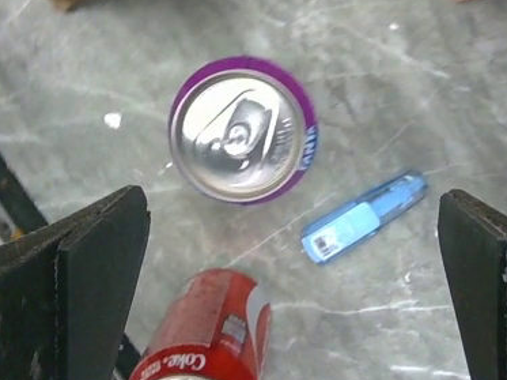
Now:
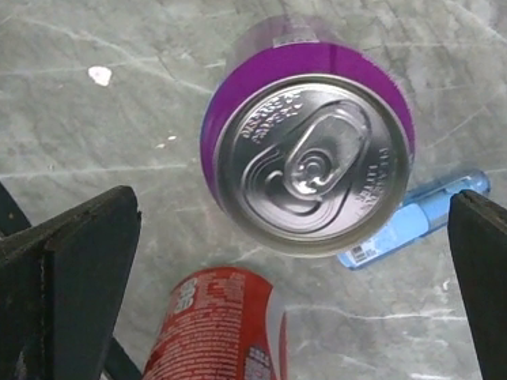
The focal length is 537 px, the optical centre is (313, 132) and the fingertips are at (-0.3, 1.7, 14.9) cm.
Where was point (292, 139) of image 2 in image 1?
[223, 117]
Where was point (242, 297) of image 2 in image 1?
[228, 285]
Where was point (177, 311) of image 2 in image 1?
[176, 300]
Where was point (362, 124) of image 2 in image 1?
[268, 103]
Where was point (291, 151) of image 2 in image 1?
[223, 126]
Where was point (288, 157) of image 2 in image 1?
[222, 130]
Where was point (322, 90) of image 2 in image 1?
[240, 82]
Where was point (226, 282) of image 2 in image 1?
[215, 277]
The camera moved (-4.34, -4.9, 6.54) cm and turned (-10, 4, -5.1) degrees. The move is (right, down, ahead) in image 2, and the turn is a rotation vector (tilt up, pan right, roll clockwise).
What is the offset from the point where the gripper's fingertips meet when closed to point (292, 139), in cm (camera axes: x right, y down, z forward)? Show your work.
Match in image 1: (223, 117)
Lens distortion: small
Without the rotation = (223, 117) rotated by (10, -4, 5.1) degrees = (188, 11)
Disparity in y = 11 − 139 = -128 px
Pixels from centre = 11 − 132 = -121 px
Depth = (focal length × move down − pixels from centre × move ahead) ÷ disparity = (537 × (-4.9) − (-121) × 6.54) ÷ (-128) = (-2631.3 − (-791.34)) ÷ (-128) = -1839.96 ÷ (-128) = 14.4 cm
Right of the camera = (x − centre x) × depth ÷ focal length = (292 − 313) × 14.4 ÷ 537 = -0.6 cm
Down from the camera = (y − centre y) × depth ÷ focal length = (139 − 132) × 14.4 ÷ 537 = 0.2 cm
From the fingertips = (right, down, depth) − fingertips = (-0.6, 0.2, 14.4) − (-0.3, 1.7, 14.9) = (-0.3, -1.5, -0.5) cm
Is that point where the fingertips would close? maybe
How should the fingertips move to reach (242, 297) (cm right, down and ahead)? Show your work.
Match in image 1: (228, 285)
Lens distortion: small
Without the rotation = (228, 285) rotated by (10, -4, 5.1) degrees = (183, 179)
Disparity in y = 179 − 297 = -118 px
Pixels from centre = 179 − 132 = 47 px
Depth = (focal length × move down − pixels from centre × move ahead) ÷ disparity = (537 × (-4.9) − 47 × 6.54) ÷ (-118) = (-2631.3 − 307.38) ÷ (-118) = -2938.68 ÷ (-118) = 24.9 cm
Right of the camera = (x − centre x) × depth ÷ focal length = (242 − 313) × 24.9 ÷ 537 = -3.3 cm
Down from the camera = (y − centre y) × depth ÷ focal length = (297 − 132) × 24.9 ÷ 537 = 7.7 cm
From the fingertips = (right, down, depth) − fingertips = (-3.3, 7.7, 24.9) − (-0.3, 1.7, 14.9) = (-3.0, 6.0, 10.0) cm
Is that point where the fingertips would close? no
